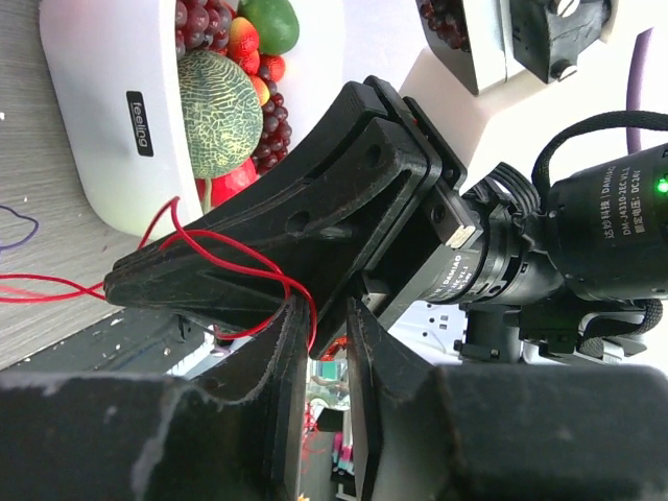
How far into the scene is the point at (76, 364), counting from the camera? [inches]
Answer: about 15.0 in
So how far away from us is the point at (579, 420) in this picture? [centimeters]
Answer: about 3.1 cm
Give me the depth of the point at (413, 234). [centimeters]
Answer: about 14.2 cm
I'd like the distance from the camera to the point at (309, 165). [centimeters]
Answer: about 14.7 cm
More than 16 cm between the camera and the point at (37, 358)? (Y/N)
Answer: Y
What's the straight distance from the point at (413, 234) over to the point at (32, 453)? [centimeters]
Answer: about 12.5 cm
